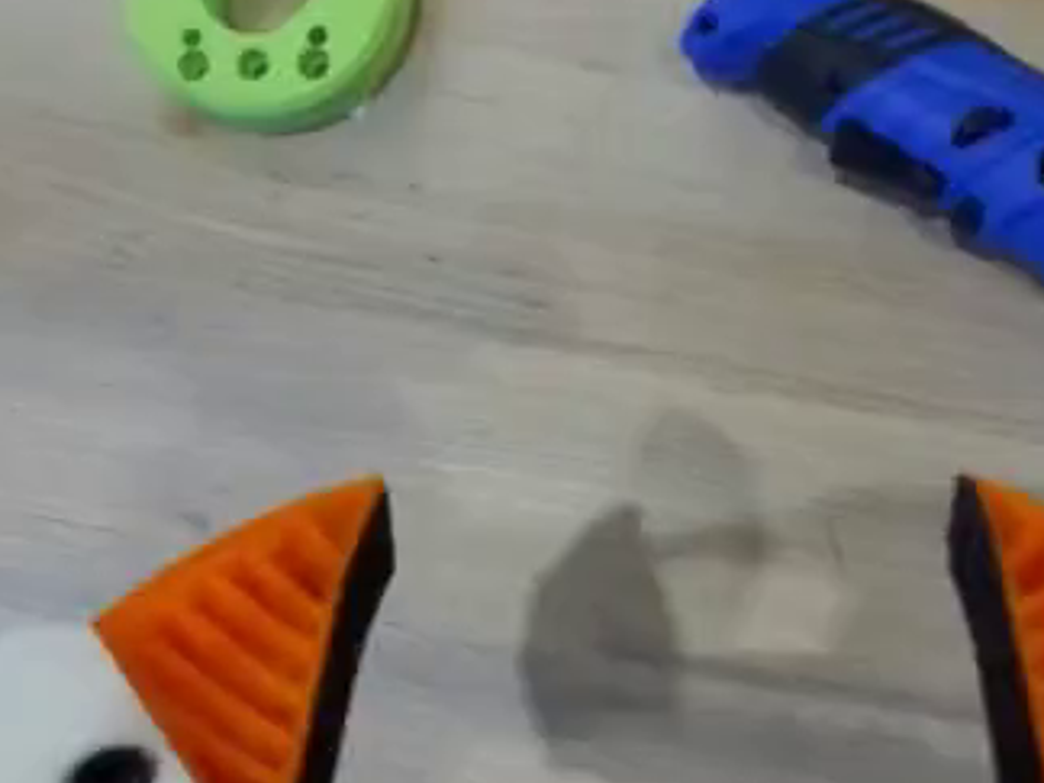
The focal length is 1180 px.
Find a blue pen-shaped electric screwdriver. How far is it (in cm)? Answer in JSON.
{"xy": [981, 140], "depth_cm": 32.6}
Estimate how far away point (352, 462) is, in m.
0.37
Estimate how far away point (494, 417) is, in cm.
37.1
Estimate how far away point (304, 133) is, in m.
0.38
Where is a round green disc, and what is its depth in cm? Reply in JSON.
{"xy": [272, 78], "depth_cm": 36.1}
